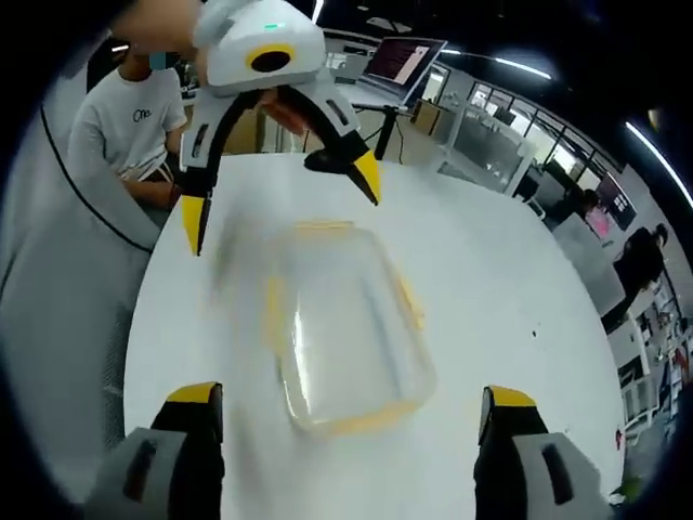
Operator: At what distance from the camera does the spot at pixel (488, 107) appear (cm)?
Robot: Approx. 288.1 cm.
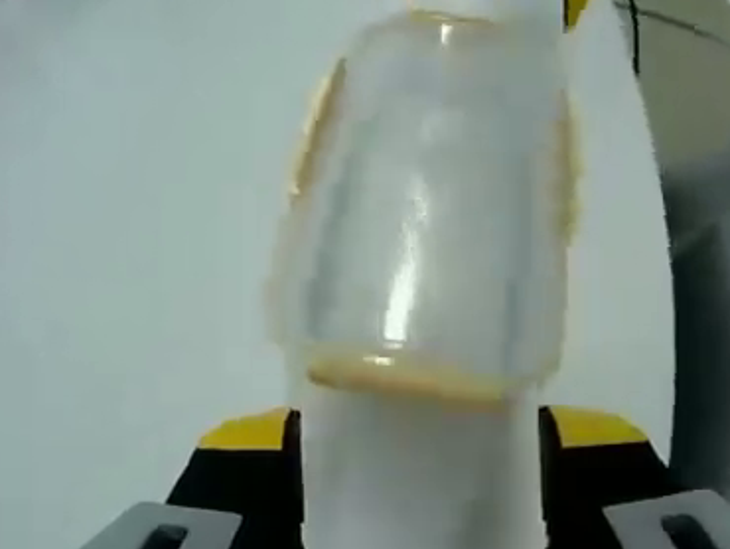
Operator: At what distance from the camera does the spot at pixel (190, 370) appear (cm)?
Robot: Approx. 21.3 cm.
